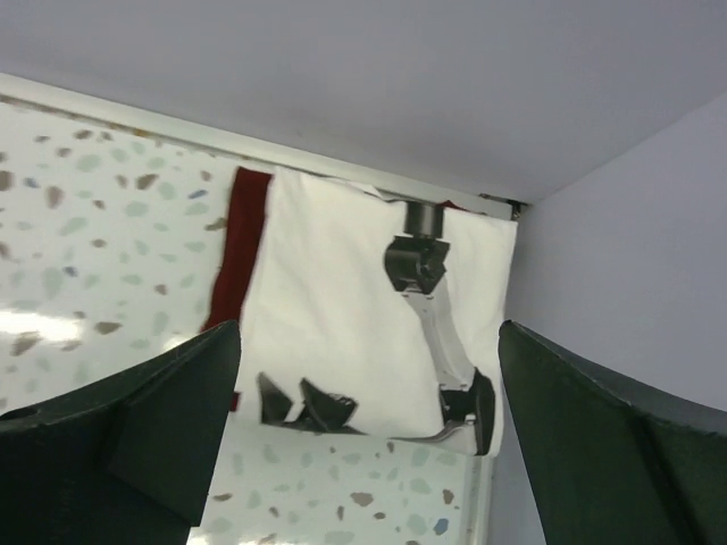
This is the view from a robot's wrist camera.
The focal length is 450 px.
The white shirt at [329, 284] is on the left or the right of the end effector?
left
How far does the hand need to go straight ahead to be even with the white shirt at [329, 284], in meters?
around 0.157 m
